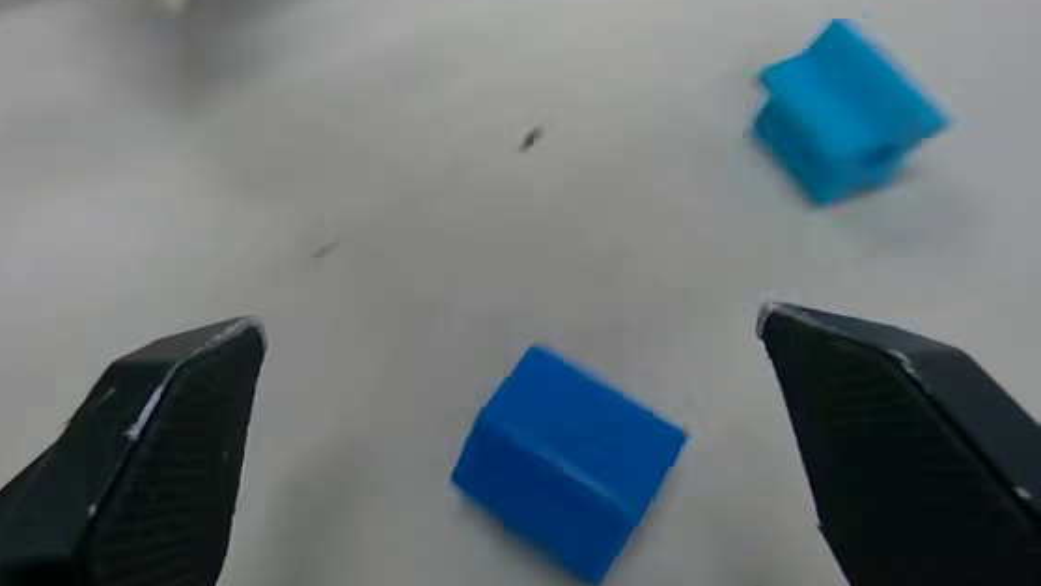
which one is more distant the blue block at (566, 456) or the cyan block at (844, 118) cyan block
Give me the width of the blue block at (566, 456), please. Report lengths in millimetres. 29
